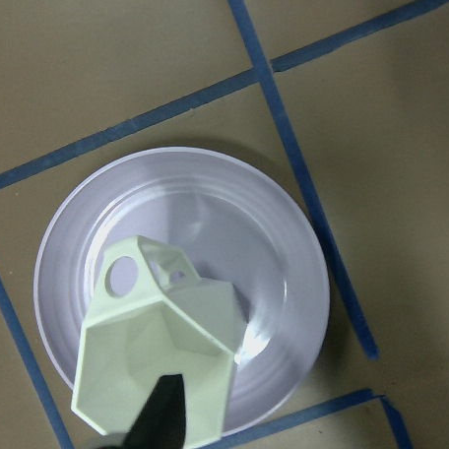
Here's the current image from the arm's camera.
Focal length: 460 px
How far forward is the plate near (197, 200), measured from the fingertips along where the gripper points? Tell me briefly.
The gripper's remaining advance to be level with the plate near (197, 200) is 0.166m.
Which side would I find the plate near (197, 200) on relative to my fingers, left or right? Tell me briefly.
From the hand's current position, the plate near (197, 200) is to the left.
